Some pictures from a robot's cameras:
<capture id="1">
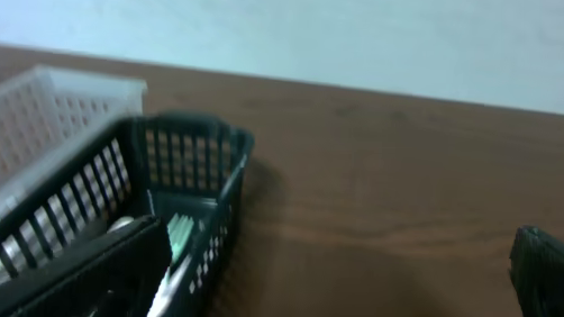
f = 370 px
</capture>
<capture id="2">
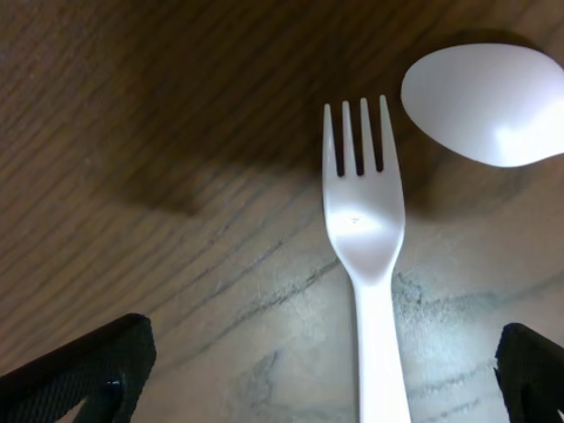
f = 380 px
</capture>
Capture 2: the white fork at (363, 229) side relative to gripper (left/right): Right.
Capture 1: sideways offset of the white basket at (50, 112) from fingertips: 30.3 centimeters left.
